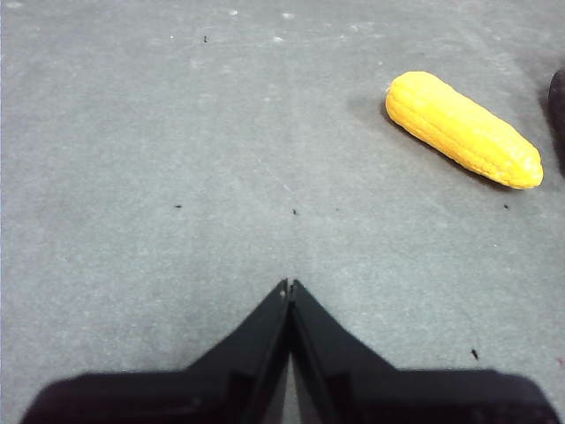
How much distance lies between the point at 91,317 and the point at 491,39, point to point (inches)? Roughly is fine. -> 20
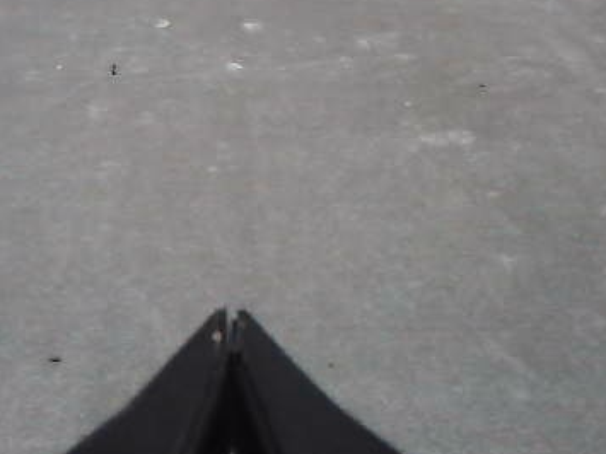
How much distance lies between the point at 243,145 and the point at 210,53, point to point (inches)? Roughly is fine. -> 5
